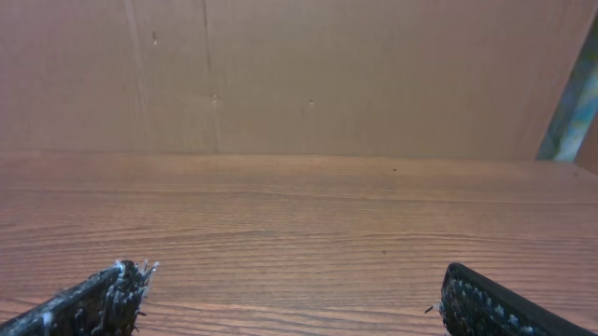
### Tell which is farther away: the surface at (349, 261) or the surface at (46, 92).
surface at (46, 92)

### does the surface at (321, 195) exceed 0.3 metres in distance from the camera
Yes

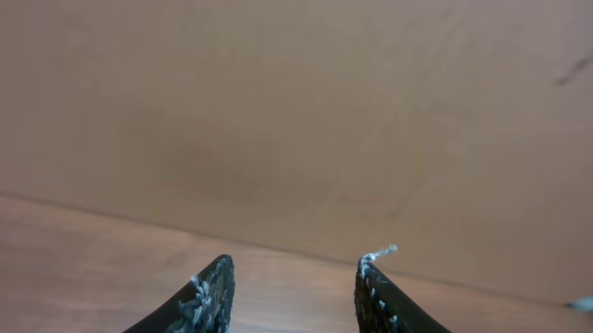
### Tell which is farther away: the surface at (77, 89) or the surface at (315, 296).
surface at (315, 296)

### does the surface at (559, 282) exceed 2 metres in distance from the camera
No

